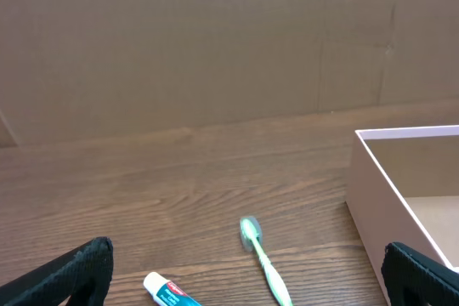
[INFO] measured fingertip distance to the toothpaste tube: 19.1 centimeters
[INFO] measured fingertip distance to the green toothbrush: 22.1 centimeters
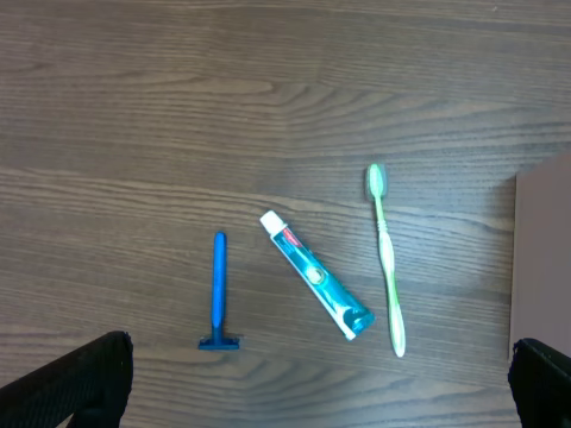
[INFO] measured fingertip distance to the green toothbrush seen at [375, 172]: 29.5 centimeters
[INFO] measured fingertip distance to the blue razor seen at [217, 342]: 30.6 centimeters
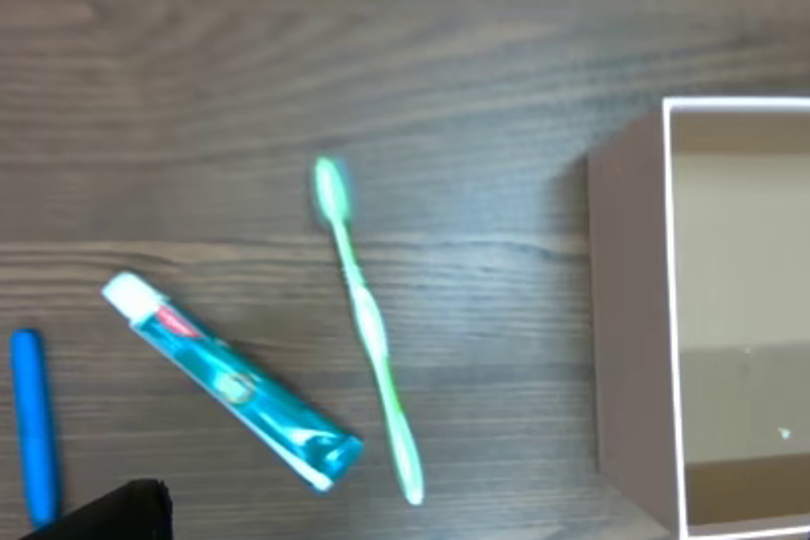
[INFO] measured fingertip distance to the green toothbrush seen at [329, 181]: 26.2 centimeters
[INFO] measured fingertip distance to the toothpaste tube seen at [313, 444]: 26.0 centimeters
